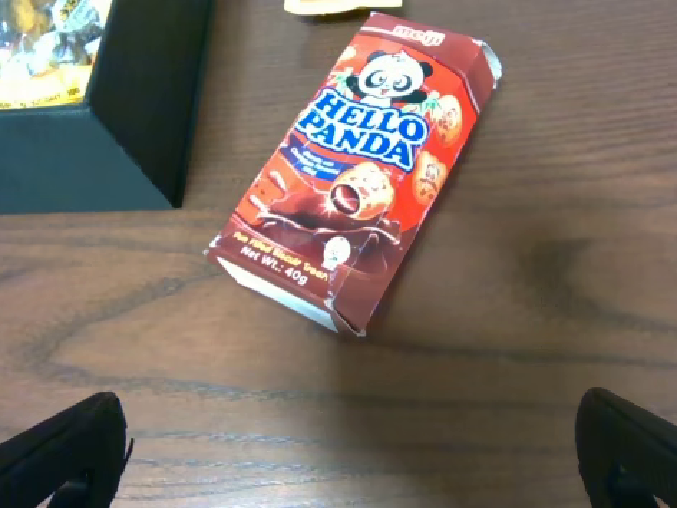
hand move to the Hello Panda box at [313, 241]: 1 centimetre to the left, 0 centimetres up, 9 centimetres forward
offset to the packet at [20, 66], gripper frame: 15 centimetres to the left, 6 centimetres up, 16 centimetres forward
